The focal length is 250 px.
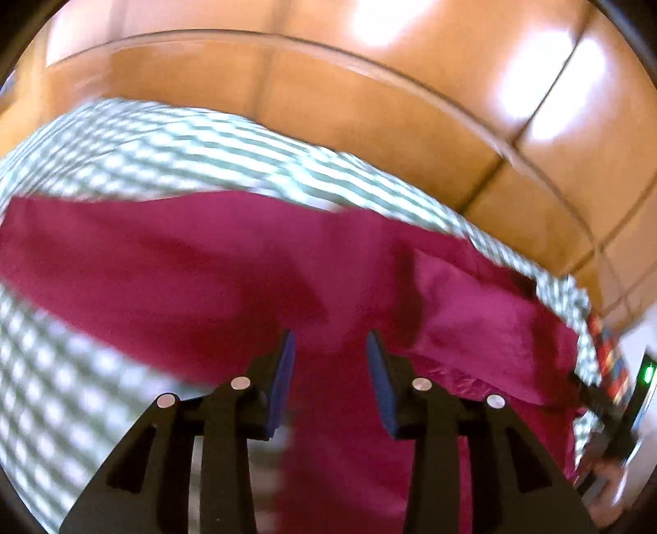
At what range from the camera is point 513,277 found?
0.30 m

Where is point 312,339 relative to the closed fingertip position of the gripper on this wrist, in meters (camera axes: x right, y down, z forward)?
(-0.010, 0.005, 0.023)

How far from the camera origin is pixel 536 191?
337 mm

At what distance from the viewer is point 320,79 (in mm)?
301

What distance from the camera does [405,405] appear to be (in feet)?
0.22

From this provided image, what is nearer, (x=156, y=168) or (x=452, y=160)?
(x=156, y=168)

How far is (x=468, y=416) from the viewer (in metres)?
0.06

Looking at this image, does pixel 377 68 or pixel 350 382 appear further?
pixel 377 68

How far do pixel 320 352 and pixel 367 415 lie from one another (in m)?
0.05

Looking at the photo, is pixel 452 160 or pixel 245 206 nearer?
pixel 245 206

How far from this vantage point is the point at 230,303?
0.479 feet

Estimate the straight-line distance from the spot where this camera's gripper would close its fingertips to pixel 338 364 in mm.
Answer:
28

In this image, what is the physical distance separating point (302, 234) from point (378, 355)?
125 millimetres

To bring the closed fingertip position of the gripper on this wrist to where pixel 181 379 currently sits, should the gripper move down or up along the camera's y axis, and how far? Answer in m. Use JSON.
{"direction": "down", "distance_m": 0.020}

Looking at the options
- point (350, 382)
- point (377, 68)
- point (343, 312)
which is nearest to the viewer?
point (350, 382)

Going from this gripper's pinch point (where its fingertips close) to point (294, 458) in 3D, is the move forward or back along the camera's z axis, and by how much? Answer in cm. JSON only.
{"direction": "back", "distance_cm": 2.0}

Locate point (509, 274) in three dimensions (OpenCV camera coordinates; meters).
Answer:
(0.263, -0.002, 0.297)

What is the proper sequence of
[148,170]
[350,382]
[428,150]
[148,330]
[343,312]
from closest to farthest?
[148,330] < [350,382] < [343,312] < [148,170] < [428,150]

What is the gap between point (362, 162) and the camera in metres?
0.31

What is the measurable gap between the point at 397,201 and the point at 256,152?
0.17 meters

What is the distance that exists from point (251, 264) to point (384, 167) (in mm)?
326

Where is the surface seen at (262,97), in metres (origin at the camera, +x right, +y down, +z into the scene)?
(-0.110, -0.297, 0.334)

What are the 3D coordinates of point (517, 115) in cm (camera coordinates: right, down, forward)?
(30.3, -25.8, 25.5)

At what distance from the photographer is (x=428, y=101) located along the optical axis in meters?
0.29

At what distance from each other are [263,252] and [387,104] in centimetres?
31.3

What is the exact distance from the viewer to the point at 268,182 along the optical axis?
22.5cm
